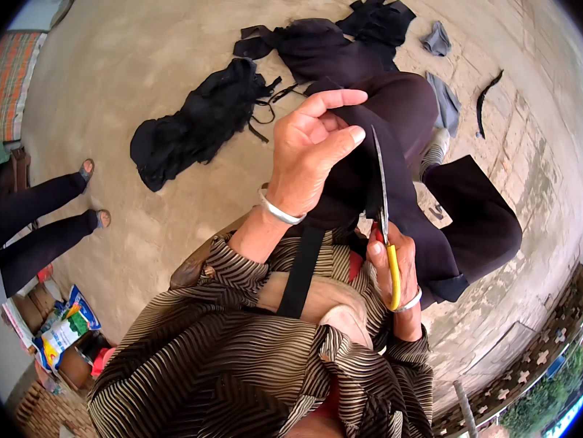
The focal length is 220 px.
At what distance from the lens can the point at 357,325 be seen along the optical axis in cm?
29.8

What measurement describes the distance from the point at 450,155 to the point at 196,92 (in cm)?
92.4

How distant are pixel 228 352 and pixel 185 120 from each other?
2.352 feet

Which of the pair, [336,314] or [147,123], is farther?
[147,123]

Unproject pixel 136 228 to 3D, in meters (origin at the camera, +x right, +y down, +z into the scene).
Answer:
(-0.748, 0.044, 0.893)

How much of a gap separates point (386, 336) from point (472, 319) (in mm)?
1152

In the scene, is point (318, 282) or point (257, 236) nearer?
point (257, 236)

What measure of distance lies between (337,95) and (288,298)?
24.8 centimetres

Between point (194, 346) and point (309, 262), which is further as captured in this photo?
point (309, 262)

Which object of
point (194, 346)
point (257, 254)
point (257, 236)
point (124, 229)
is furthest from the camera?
point (124, 229)

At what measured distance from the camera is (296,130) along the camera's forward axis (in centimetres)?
18.1

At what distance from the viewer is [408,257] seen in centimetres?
24.4

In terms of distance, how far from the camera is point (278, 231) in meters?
0.237

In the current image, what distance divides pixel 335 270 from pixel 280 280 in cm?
8.1

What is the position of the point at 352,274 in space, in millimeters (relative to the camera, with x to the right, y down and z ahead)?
(89, 81, 310)

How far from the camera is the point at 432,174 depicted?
0.551 m

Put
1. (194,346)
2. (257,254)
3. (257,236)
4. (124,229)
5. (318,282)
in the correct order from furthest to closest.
(124,229) > (318,282) > (257,254) > (257,236) > (194,346)

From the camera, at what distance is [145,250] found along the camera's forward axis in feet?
3.075

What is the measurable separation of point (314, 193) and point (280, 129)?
64 millimetres

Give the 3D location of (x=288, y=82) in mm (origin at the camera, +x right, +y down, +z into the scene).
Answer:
(-9, -442, 632)

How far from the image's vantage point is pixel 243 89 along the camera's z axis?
62.3cm

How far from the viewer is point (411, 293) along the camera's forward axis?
248 millimetres

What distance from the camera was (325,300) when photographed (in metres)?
0.292
